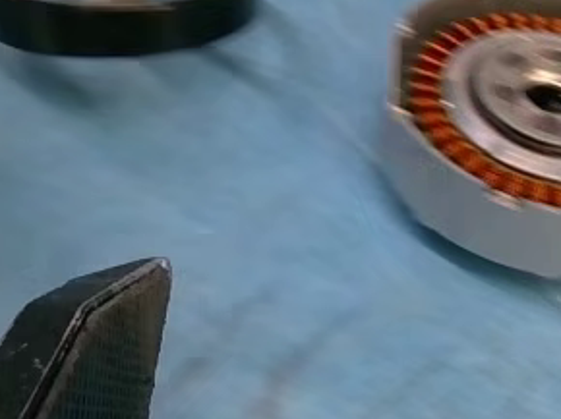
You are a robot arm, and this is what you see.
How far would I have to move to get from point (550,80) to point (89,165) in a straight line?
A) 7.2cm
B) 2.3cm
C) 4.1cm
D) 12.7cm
D
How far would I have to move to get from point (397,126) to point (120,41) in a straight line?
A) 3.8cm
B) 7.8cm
B
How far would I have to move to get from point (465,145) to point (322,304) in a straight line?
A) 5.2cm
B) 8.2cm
A
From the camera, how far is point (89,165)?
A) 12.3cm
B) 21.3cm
B
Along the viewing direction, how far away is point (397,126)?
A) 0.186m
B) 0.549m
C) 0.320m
A
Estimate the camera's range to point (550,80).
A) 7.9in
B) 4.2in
A
